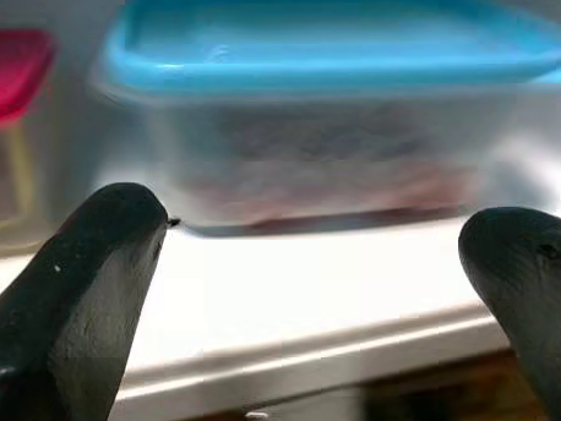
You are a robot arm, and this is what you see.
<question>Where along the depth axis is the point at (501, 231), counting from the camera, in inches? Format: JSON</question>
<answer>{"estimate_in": 3.4}</answer>
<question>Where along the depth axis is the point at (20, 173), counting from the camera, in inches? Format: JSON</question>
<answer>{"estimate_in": 6.9}</answer>
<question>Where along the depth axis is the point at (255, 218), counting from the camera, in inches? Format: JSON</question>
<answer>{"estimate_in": 8.1}</answer>
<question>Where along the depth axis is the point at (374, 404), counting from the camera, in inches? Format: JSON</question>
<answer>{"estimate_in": 7.2}</answer>
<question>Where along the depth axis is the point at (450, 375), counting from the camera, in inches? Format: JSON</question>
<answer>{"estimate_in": 7.5}</answer>
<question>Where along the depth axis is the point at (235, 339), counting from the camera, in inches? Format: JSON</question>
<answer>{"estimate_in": 6.4}</answer>
